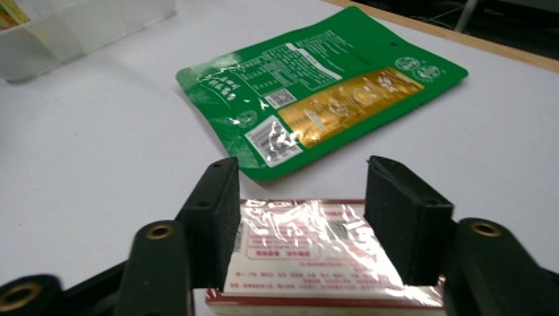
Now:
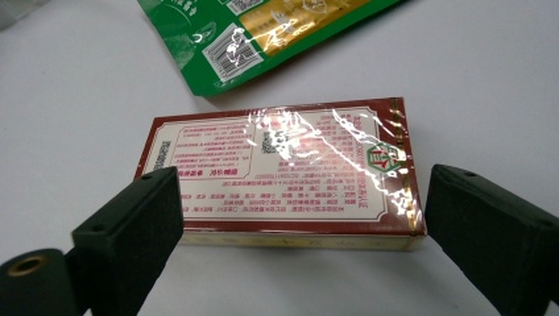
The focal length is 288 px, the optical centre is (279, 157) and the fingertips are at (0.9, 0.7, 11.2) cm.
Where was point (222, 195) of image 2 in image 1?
[300, 274]
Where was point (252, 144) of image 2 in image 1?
[318, 230]
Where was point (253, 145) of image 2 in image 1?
[319, 231]
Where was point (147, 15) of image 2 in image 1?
[185, 93]
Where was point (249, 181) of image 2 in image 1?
[321, 262]
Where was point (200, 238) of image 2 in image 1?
[277, 311]
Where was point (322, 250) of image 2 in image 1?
out of view
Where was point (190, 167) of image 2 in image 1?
[267, 248]
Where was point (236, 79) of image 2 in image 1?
[281, 165]
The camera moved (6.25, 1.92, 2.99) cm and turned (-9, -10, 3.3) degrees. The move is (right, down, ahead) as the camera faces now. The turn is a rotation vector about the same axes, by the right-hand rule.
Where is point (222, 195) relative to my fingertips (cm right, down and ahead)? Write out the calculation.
In image 1: (300, 274)
Lens distortion: small
Without the rotation = (300, 274) rotated by (9, 10, -3.3) degrees = (355, 224)
Parallax in x = 355 − 222 = 133 px
Pixels from centre = 355 − 279 = 76 px
Depth = (focal length × move right − pixels from centre × move ahead) / parallax = (288 × 6.25 − 76 × 2.99) / 133 = (1800 − 227.24) / 133 = 1572.76 / 133 = 11.8 cm
Right of the camera = (x − centre x) × depth / focal length = (222 − 279) × 11.8 / 288 = -2.3 cm
Down from the camera = (y − centre y) × depth / focal length = (195 − 157) × 11.8 / 288 = 1.6 cm
Offset = (right, down, depth) − fingertips = (-2.3, 1.6, 11.8) − (0.9, 0.7, 11.2) = (-3.2, 0.9, 0.6) cm
Between the fingers? maybe
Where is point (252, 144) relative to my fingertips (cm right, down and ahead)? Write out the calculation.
In image 1: (318, 230)
Lens distortion: small
Without the rotation = (318, 230) rotated by (9, 10, -3.3) degrees = (372, 181)
Parallax in x = 372 − 252 = 120 px
Pixels from centre = 372 − 279 = 93 px
Depth = (focal length × move right − pixels from centre × move ahead) / parallax = (288 × 6.25 − 93 × 2.99) / 120 = (1800 − 278.07) / 120 = 1521.93 / 120 = 12.7 cm
Right of the camera = (x − centre x) × depth / focal length = (252 − 279) × 12.7 / 288 = -1.2 cm
Down from the camera = (y − centre y) × depth / focal length = (144 − 157) × 12.7 / 288 = -0.6 cm
Offset = (right, down, depth) − fingertips = (-1.2, -0.6, 12.7) − (0.9, 0.7, 11.2) = (-2.1, -1.3, 1.5) cm
Between the fingers? no
